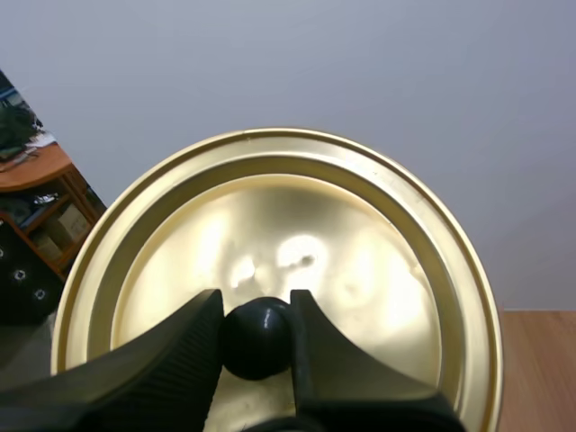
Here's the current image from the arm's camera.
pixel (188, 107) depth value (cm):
41.7
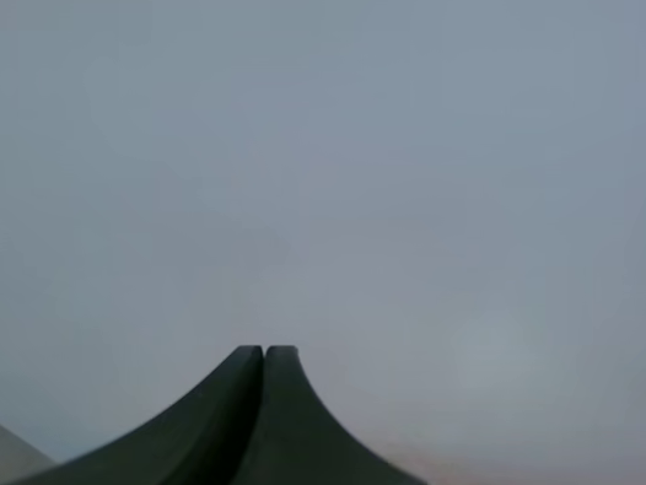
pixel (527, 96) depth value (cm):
12.8
